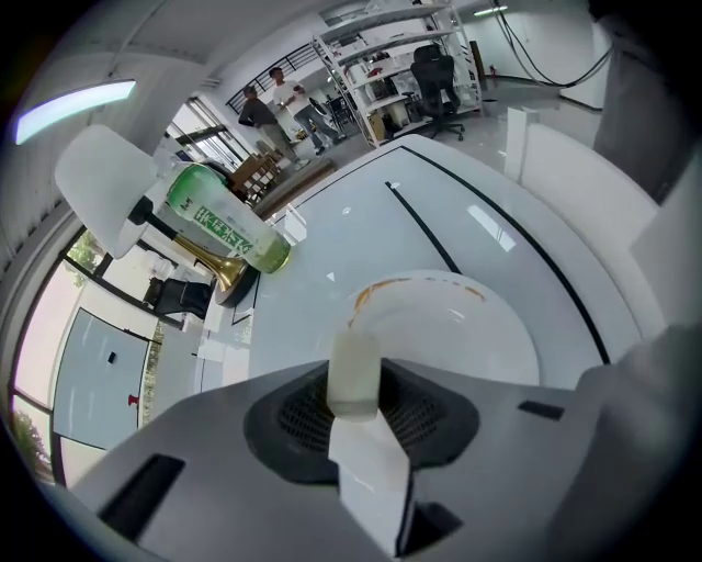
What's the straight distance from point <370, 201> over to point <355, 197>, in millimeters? That's roughly 37 mm.
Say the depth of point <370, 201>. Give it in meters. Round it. It's about 0.23 m away.
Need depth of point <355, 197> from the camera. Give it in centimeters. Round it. Approximately 26 cm.
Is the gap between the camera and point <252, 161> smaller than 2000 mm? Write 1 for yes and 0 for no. 0
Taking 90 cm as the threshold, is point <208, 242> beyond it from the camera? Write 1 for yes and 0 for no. 1
